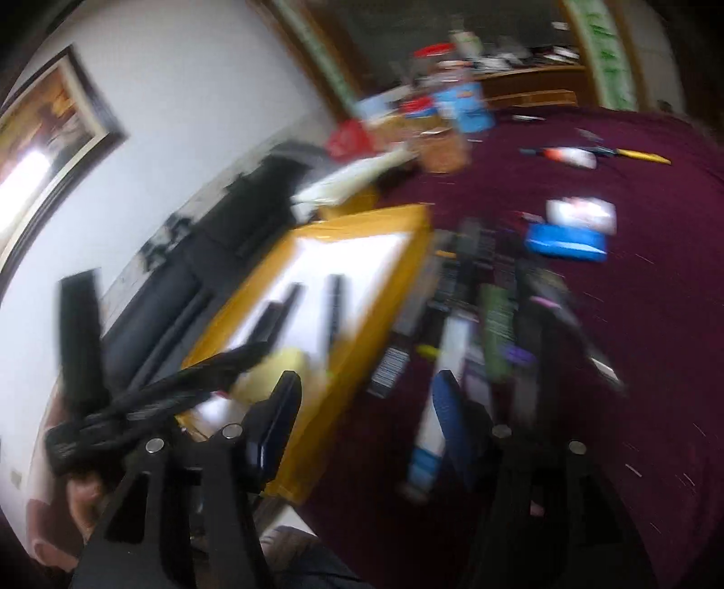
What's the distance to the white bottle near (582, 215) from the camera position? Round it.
7 inches

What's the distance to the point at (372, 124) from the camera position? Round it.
19 inches

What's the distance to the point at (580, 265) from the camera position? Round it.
7 inches

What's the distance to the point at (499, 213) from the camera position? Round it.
11 inches

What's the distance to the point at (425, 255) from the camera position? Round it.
11 inches

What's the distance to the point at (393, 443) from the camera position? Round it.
7 inches

